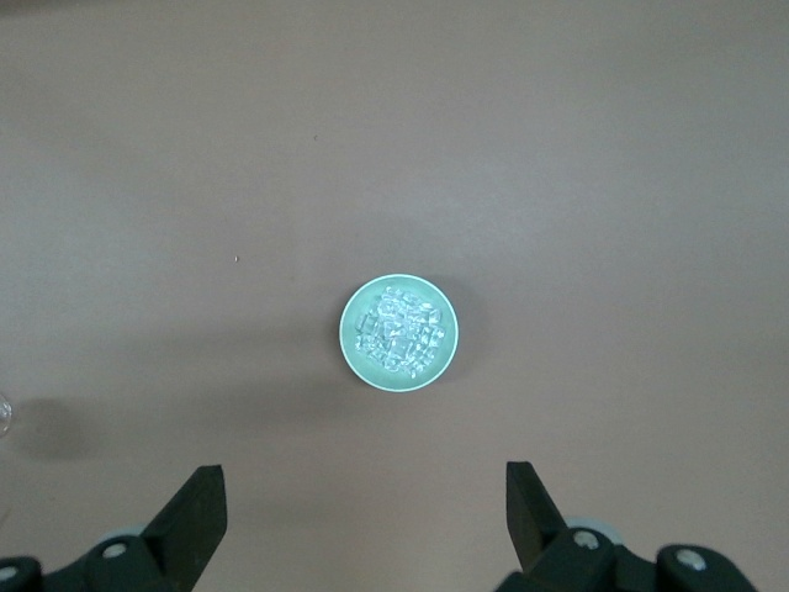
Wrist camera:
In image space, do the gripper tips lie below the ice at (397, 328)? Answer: yes
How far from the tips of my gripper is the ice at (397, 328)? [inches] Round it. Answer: 16 inches
